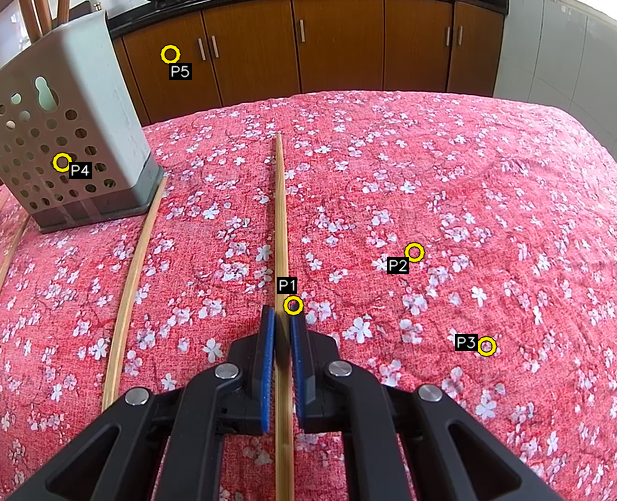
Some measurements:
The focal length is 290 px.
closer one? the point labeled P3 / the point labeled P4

point labeled P3

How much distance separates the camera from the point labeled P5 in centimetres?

96.6

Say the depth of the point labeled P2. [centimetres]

15.3

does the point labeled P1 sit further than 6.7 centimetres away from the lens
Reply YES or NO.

YES

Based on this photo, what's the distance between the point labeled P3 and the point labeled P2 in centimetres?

6.5

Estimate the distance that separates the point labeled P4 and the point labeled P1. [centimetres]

17.9

